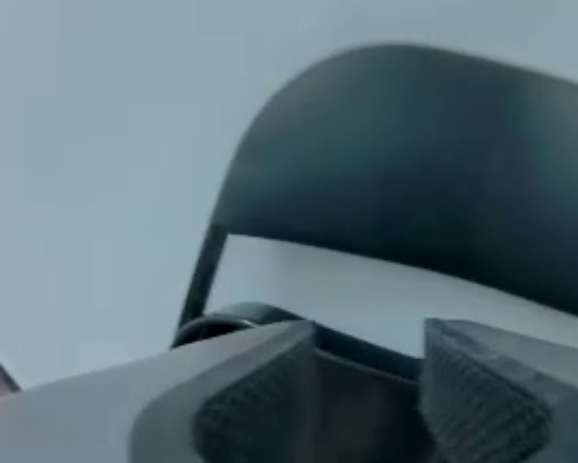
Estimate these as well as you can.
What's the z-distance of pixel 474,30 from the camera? 21.3 centimeters
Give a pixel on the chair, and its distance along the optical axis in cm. 472,156, 16.5 centimeters
